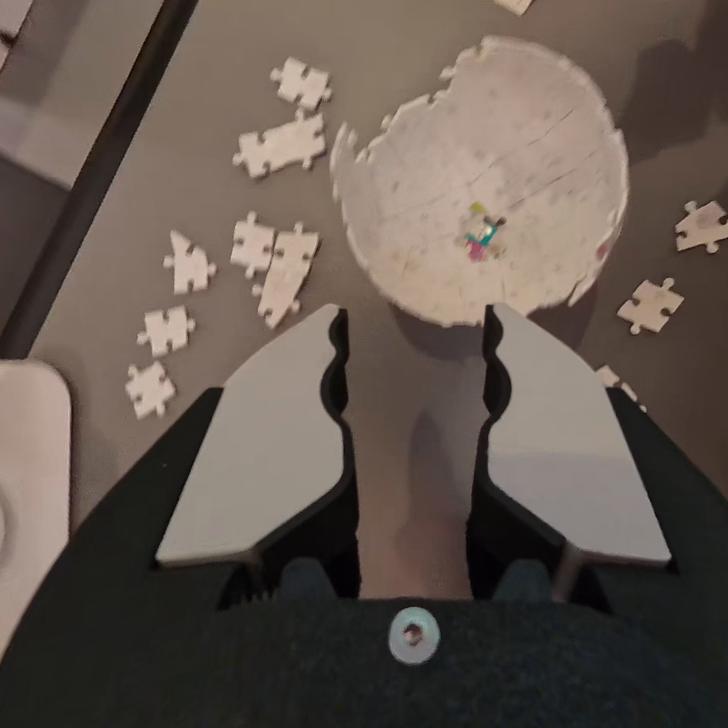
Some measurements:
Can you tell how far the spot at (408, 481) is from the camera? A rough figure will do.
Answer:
28 cm.
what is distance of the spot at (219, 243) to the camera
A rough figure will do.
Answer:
30 cm.
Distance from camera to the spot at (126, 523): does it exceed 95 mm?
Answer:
No.
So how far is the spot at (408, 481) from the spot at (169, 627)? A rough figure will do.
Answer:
23 cm.
